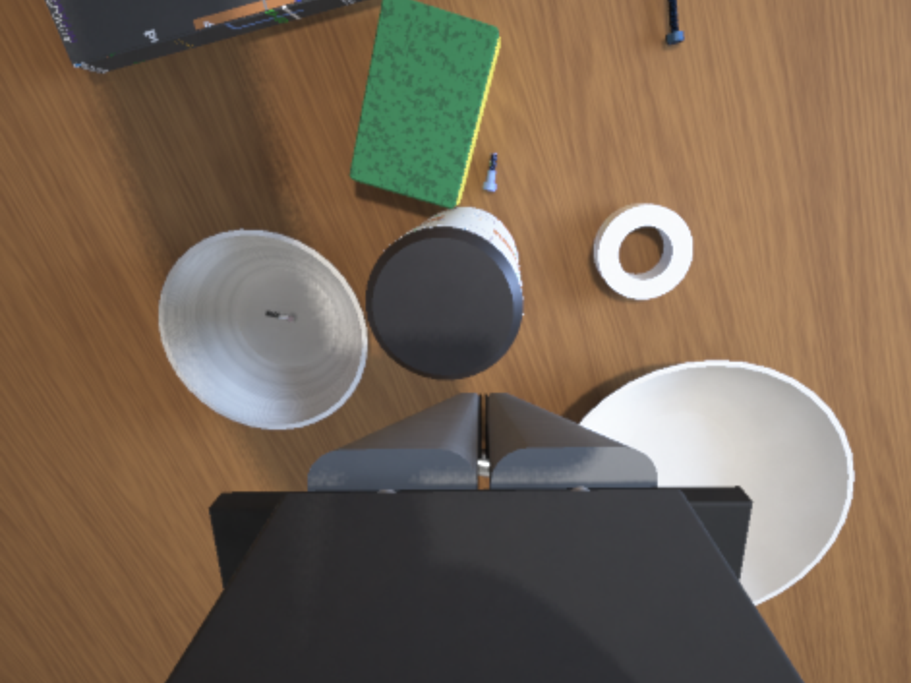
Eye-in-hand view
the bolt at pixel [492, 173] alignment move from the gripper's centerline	0.006 m right, 0.067 m up
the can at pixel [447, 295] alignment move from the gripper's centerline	0.014 m left, 0.019 m up
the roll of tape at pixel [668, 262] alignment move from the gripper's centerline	0.110 m right, 0.017 m up
